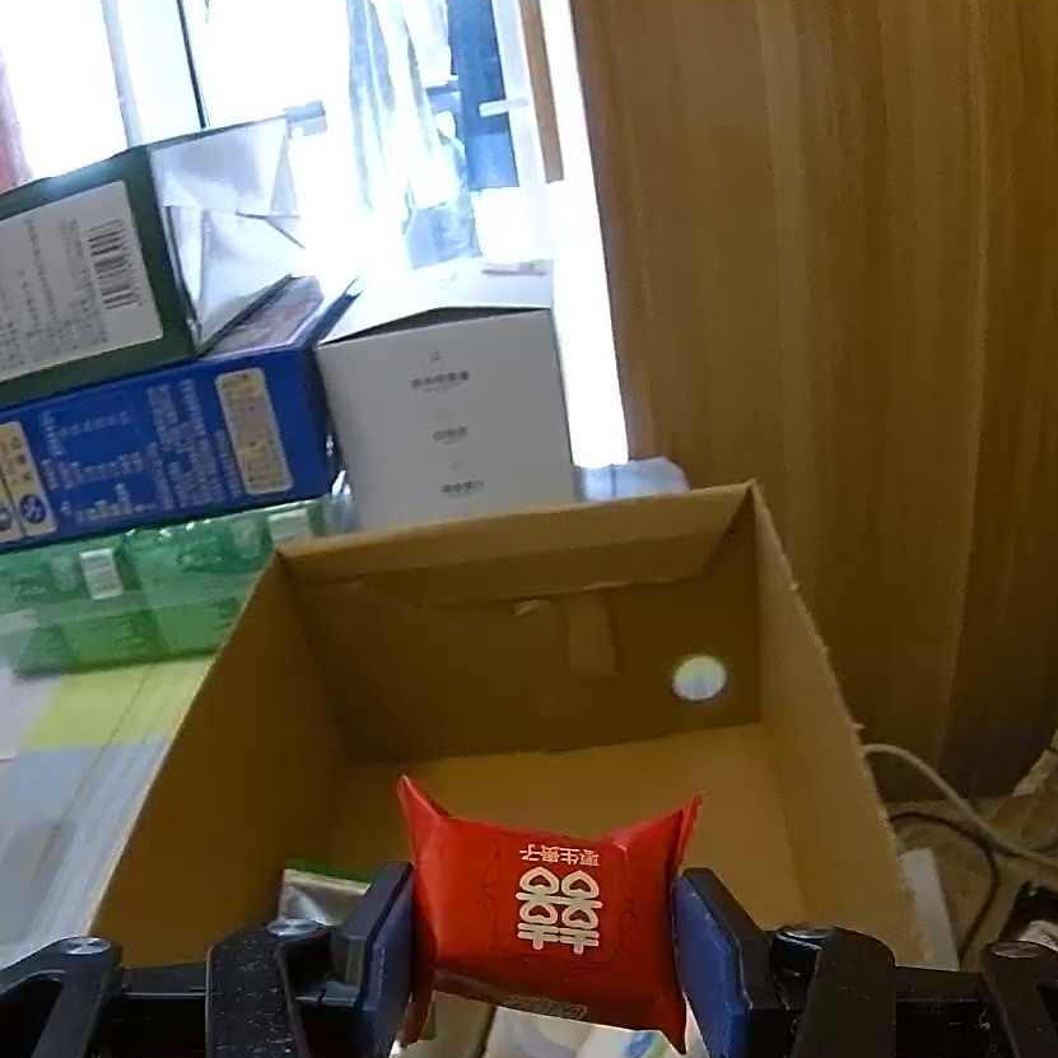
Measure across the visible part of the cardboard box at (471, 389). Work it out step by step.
Actual size ≈ 12.6 cm
Endpoints: (331, 408), (561, 377)
Apparent size = √((561 - 331)² + (408 - 377)²) = 232 px
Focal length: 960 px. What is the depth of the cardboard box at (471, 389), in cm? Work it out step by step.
Distance from the camera = focal length × actual size / apparent size = 960 × 12.6 / 232 = 52.1 cm
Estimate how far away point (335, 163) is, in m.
1.717
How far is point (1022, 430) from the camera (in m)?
0.711
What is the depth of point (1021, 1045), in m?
0.068
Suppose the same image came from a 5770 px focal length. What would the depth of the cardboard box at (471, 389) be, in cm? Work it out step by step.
Distance from the camera = focal length × actual size / apparent size = 5770 × 12.6 / 232 = 313.4 cm
